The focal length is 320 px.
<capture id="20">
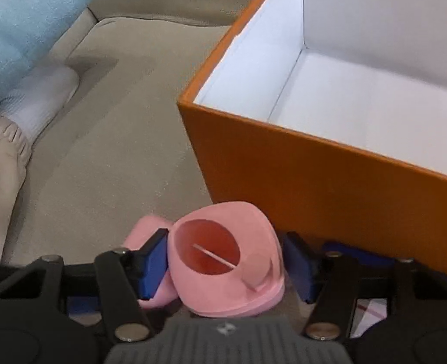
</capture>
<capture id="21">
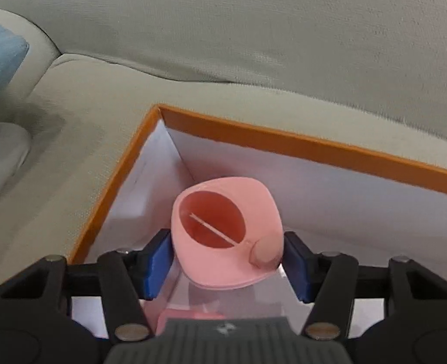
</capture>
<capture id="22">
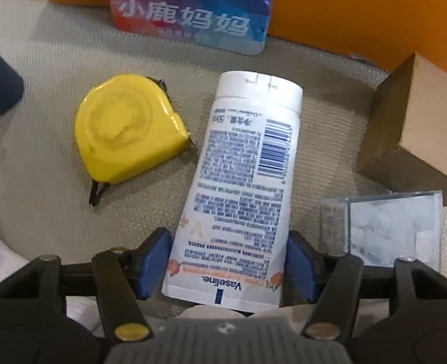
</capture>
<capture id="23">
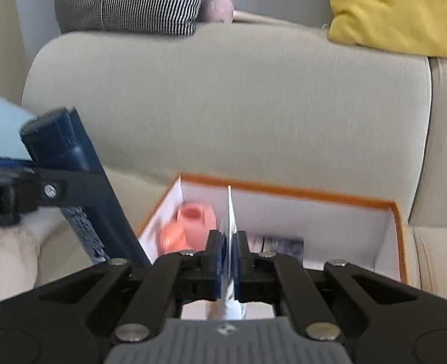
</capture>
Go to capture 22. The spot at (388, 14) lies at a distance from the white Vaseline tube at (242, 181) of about 11.8 cm.
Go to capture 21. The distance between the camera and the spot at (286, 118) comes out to 25.6 cm.
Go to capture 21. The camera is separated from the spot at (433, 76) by 18.7 cm.
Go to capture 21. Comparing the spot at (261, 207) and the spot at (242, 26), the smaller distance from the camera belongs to the spot at (261, 207).
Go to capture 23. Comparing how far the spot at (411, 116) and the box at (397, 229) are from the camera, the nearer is the box at (397, 229).
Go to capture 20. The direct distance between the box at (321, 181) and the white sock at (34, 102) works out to 34.7 cm.
